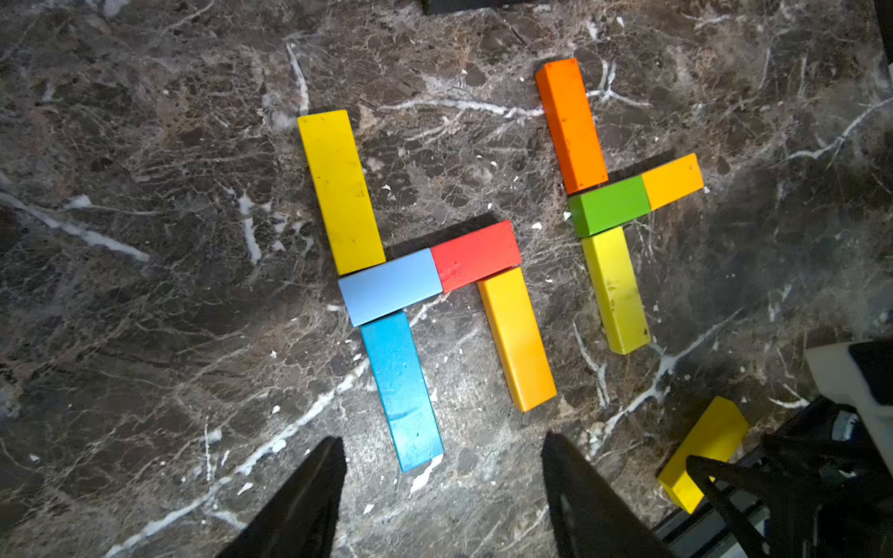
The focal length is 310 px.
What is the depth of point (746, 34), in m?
0.299
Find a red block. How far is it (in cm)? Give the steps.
Pixel: (482, 252)
Edges: (437, 270), (516, 241)
Size in pixels = √((516 - 437)² + (270 - 241)²) = 84 px
Real size ≈ 5.9 cm
Depth = focal length × real size / size in pixels = 310 × 5.9 / 84 = 21.8 cm
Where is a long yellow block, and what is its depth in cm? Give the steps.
Pixel: (327, 136)
Edges: (318, 196), (365, 184)
Size in pixels = √((365 - 318)² + (196 - 184)²) = 49 px
Real size ≈ 2.9 cm
Depth = focal length × real size / size in pixels = 310 × 2.9 / 49 = 18.3 cm
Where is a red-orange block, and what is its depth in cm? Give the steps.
Pixel: (559, 80)
Edges: (549, 131), (592, 119)
Size in pixels = √((592 - 549)² + (131 - 119)²) = 45 px
Real size ≈ 3.3 cm
Depth = focal length × real size / size in pixels = 310 × 3.3 / 45 = 22.7 cm
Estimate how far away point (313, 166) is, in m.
0.185
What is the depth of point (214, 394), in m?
0.182
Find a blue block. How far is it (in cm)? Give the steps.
Pixel: (389, 343)
Edges: (382, 318), (424, 462)
Size in pixels = √((424 - 382)² + (462 - 318)²) = 150 px
Real size ≈ 9.0 cm
Depth = focal length × real size / size in pixels = 310 × 9.0 / 150 = 18.6 cm
